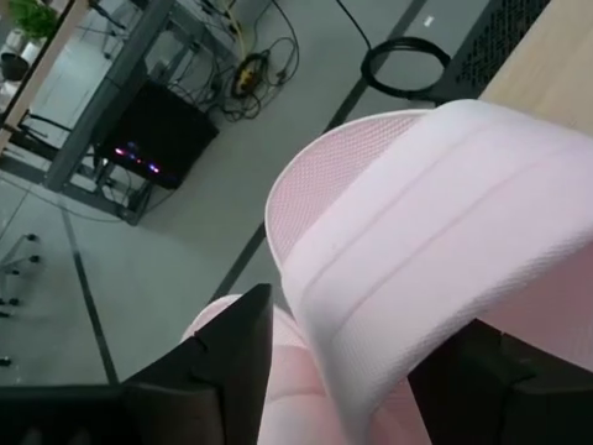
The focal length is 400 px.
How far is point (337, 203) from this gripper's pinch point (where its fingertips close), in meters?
0.03

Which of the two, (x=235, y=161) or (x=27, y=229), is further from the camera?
(x=27, y=229)

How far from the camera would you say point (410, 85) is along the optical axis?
147.1cm

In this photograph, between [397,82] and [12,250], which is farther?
[12,250]

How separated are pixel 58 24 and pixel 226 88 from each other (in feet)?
2.79

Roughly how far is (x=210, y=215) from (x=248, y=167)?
311 millimetres

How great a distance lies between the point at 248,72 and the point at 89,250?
1.67 meters

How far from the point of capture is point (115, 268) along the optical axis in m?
2.43

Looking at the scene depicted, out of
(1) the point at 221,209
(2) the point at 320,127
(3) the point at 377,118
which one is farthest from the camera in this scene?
(1) the point at 221,209

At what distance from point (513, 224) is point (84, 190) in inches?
102.46

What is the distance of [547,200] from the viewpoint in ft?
0.26

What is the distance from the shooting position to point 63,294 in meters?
2.75

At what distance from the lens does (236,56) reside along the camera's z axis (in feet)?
7.72

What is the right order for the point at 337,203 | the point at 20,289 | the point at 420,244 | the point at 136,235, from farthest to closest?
the point at 20,289, the point at 136,235, the point at 337,203, the point at 420,244

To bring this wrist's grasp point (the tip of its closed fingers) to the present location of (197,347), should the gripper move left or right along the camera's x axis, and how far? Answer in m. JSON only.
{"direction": "left", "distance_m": 0.026}

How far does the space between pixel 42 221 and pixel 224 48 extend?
2433 mm

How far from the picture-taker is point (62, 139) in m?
2.53

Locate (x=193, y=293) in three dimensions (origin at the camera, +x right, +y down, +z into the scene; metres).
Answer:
(-0.488, 0.336, 1.880)

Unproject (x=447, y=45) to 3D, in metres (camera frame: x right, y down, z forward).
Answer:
(0.556, -0.652, 1.473)

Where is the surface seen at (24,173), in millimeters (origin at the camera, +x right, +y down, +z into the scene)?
(-1434, -257, 2073)

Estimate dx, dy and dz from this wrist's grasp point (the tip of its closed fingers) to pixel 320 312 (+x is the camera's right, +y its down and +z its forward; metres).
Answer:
(-0.003, 0.004, -0.002)

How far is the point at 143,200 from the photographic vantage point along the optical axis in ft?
8.12

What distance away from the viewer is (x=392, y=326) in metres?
0.09

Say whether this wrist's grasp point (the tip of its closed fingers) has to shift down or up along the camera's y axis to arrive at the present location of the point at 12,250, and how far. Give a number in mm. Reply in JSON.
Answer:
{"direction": "down", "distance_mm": 230}

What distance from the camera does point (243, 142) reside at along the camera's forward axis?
6.712ft

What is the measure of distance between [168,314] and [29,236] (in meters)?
2.51

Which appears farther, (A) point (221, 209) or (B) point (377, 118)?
(A) point (221, 209)
